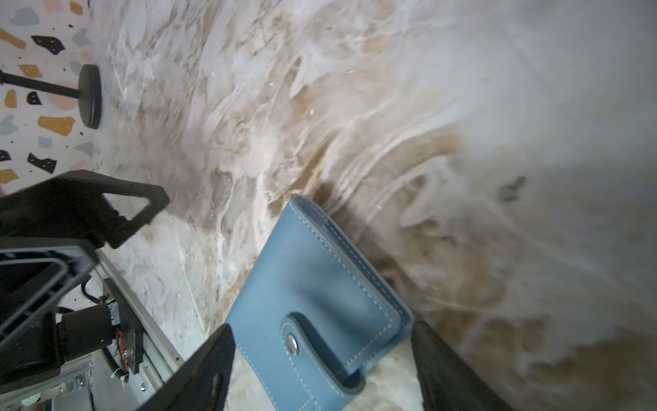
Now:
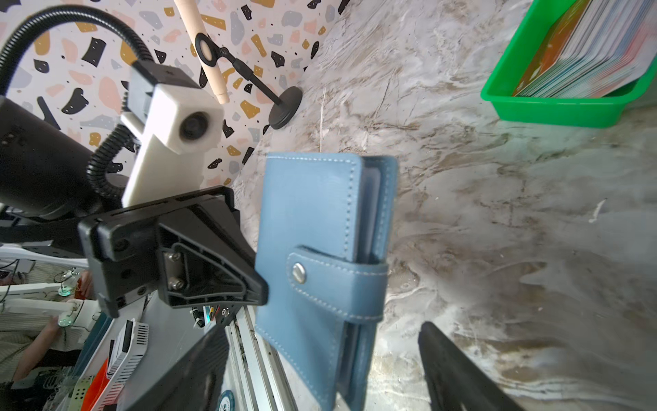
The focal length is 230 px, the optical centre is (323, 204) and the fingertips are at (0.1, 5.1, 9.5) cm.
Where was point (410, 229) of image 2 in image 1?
[209, 129]
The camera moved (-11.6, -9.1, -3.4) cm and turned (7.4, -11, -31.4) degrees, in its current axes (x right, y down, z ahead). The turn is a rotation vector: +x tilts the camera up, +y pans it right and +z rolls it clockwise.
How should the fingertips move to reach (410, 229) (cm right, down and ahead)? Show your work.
In image 1: (209, 129)
Lens distortion: small
With the camera's turn undone = (209, 129) rotated by (-7.4, 11, 31.4) degrees = (303, 130)
Disparity in x = 303 - 410 = -107 px
Pixels from centre = 303 - 323 = -20 px
Depth = (focal length * move right - pixels from centre * move ahead) / disparity = (230 * (-11.6) - (-20) * (-3.4)) / (-107) = (-2668 - 68) / (-107) = -2736 / (-107) = 25.6 cm
Right of the camera = (x - centre x) * depth / focal length = (410 - 323) * 25.6 / 230 = 9.7 cm
Down from the camera = (y - centre y) * depth / focal length = (229 - 204) * 25.6 / 230 = 2.8 cm
From the fingertips = (right, down, depth) - fingertips = (9.7, 2.8, 25.6) - (0.1, 5.1, 9.5) = (9.6, -2.3, 16.1) cm
Between the fingers? no
